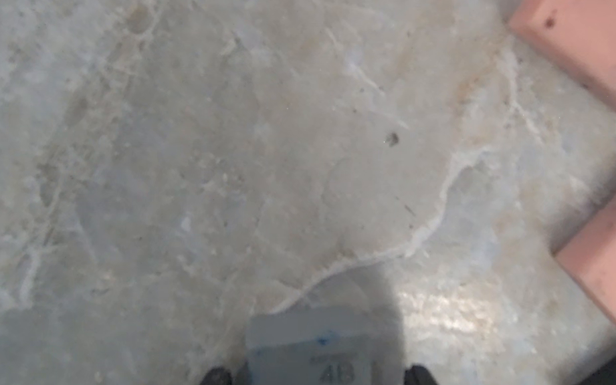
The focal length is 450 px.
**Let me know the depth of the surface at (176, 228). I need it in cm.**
9.2 centimetres

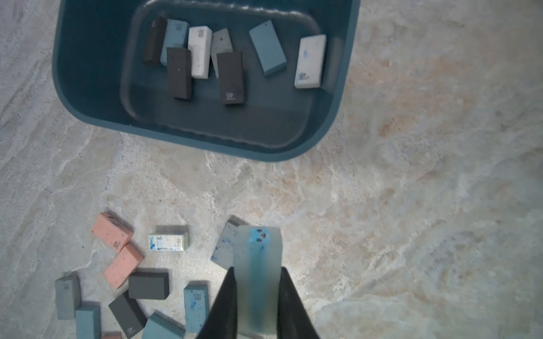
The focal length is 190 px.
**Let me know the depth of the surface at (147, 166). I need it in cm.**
22.5 centimetres

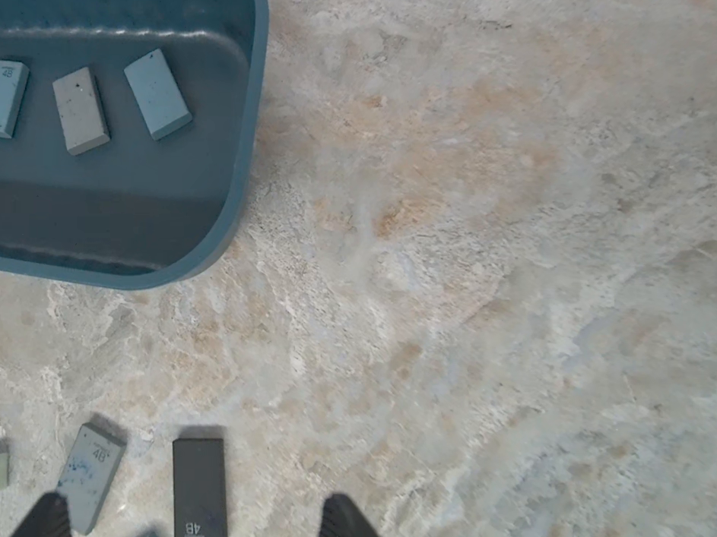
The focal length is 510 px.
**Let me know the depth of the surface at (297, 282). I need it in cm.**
26.8 centimetres

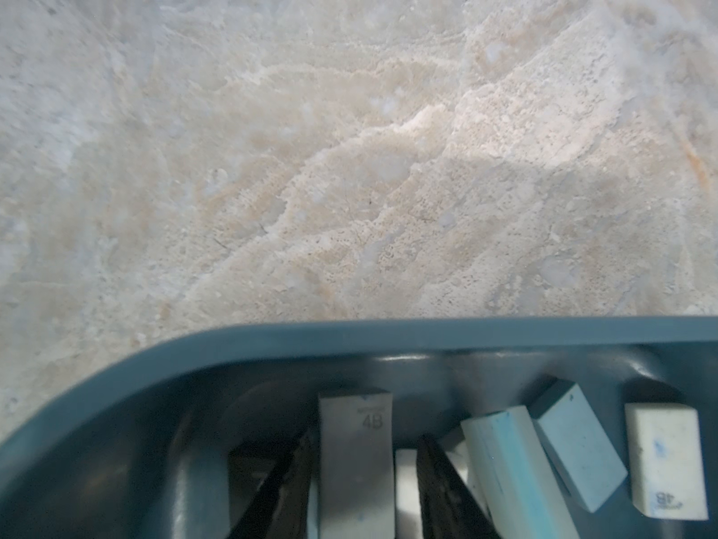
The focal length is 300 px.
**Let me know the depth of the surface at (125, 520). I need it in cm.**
8.5 centimetres

